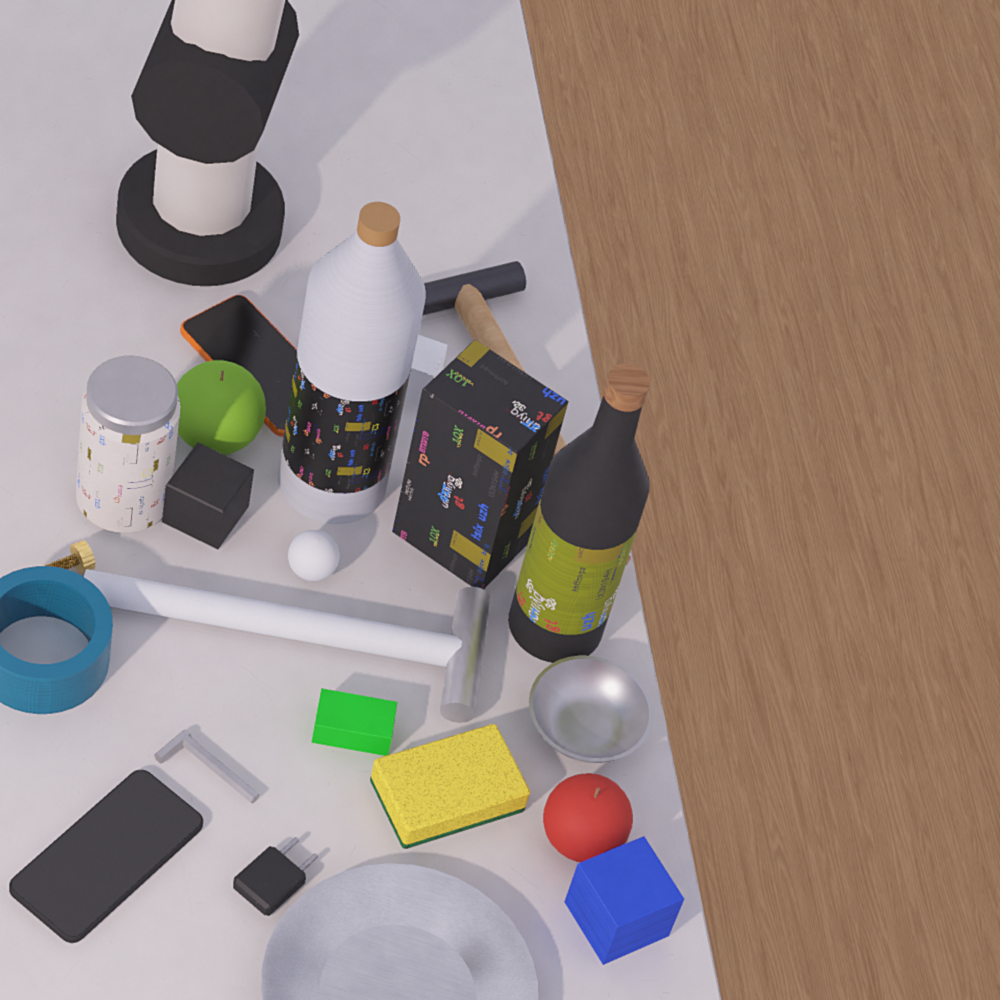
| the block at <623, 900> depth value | 2.02 m. |
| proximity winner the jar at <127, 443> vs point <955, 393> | The jar at <127, 443>. |
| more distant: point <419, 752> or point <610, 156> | Point <610, 156>. |
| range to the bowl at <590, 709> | 2.18 m. |
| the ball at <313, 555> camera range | 2.19 m. |
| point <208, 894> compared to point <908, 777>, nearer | Point <208, 894>. |
